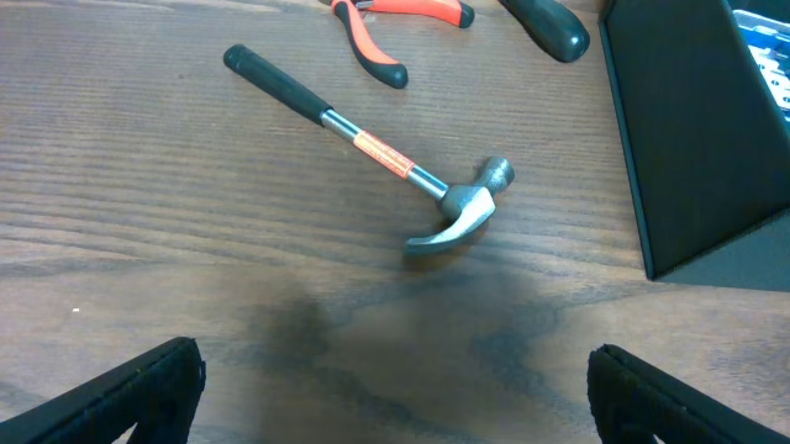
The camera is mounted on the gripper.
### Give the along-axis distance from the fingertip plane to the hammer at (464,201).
9.8 cm

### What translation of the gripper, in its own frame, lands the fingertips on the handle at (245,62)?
left: 8.9 cm, then up: 5.4 cm, then forward: 18.0 cm

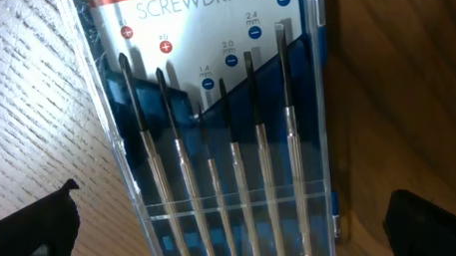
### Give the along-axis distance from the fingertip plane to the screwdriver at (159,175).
3.0 cm

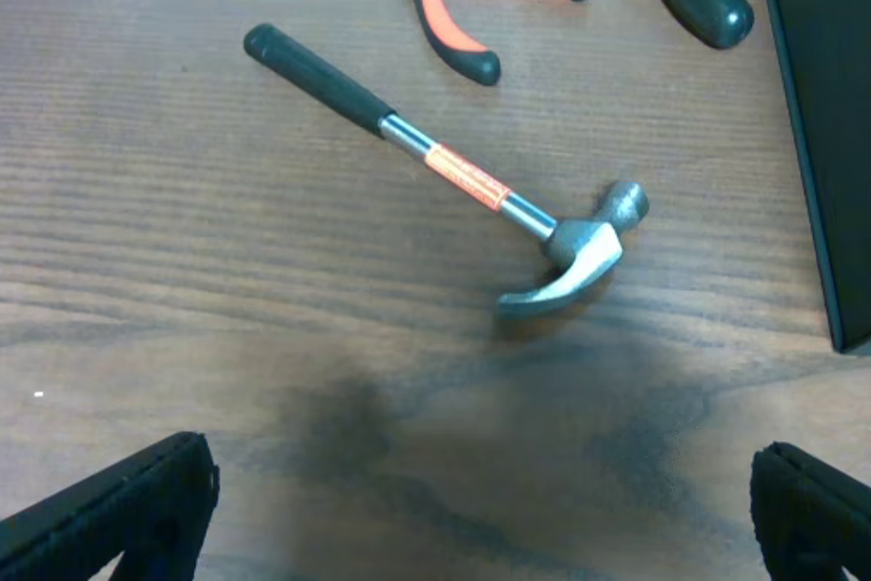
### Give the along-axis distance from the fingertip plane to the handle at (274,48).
18.0 cm

